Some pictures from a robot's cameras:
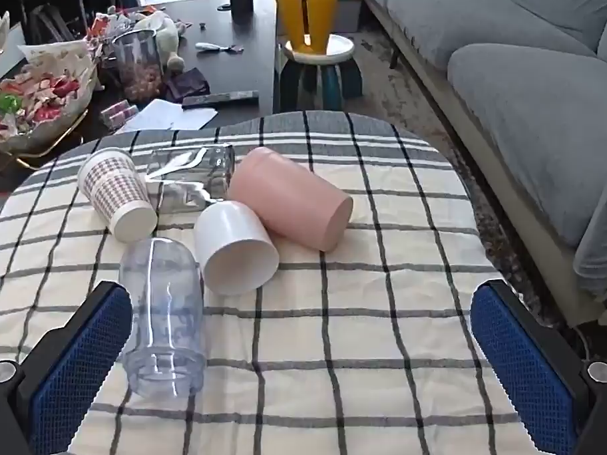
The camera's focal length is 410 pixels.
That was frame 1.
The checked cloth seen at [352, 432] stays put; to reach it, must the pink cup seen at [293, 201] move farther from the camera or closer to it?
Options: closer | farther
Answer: closer
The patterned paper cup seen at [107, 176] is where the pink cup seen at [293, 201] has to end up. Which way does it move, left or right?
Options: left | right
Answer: left
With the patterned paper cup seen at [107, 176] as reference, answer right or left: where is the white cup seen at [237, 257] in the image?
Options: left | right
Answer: right
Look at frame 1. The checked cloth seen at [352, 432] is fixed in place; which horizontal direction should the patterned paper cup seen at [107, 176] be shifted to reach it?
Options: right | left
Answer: right
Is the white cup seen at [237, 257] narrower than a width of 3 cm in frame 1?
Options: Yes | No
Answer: No
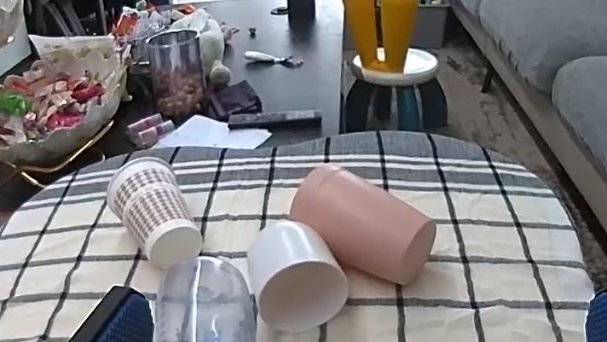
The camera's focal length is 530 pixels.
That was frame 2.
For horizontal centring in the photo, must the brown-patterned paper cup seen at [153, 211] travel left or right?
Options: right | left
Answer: right
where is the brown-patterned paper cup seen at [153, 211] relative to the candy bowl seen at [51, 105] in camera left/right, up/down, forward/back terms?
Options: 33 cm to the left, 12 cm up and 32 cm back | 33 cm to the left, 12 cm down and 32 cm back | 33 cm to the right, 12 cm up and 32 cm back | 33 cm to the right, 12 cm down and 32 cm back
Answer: 33 cm to the right, 12 cm down and 32 cm back
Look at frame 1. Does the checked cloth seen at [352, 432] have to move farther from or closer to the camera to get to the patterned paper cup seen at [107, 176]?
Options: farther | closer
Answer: farther
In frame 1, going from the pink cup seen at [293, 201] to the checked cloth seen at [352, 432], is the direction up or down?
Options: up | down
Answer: down
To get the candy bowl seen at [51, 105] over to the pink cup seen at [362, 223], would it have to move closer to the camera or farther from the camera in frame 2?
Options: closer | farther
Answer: closer
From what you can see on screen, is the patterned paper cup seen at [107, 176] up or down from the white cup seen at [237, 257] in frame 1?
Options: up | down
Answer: up
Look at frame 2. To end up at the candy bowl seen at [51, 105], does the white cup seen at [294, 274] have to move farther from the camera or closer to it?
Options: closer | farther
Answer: farther
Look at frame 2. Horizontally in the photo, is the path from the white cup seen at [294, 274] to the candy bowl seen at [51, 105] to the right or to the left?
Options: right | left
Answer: left
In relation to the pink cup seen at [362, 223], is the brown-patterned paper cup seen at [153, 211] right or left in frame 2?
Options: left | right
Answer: left
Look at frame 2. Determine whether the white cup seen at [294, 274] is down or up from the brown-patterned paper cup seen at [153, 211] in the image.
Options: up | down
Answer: down
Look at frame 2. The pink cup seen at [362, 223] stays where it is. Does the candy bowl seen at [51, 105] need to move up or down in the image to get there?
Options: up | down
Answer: down
